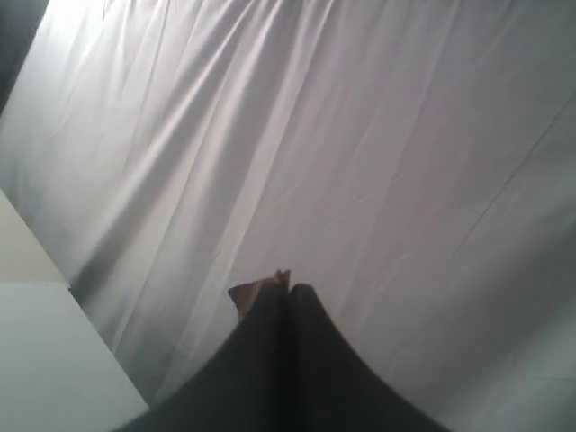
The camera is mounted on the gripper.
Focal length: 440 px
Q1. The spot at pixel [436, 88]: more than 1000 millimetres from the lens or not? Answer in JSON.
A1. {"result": false}

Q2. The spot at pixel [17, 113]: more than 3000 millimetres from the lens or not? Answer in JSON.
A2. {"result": false}

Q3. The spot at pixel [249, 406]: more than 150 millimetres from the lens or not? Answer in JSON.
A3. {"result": false}

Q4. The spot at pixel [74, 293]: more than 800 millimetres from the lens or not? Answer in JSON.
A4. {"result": true}

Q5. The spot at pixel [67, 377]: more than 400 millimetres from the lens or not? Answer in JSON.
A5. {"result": true}

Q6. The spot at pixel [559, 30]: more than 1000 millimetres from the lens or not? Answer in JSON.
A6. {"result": false}

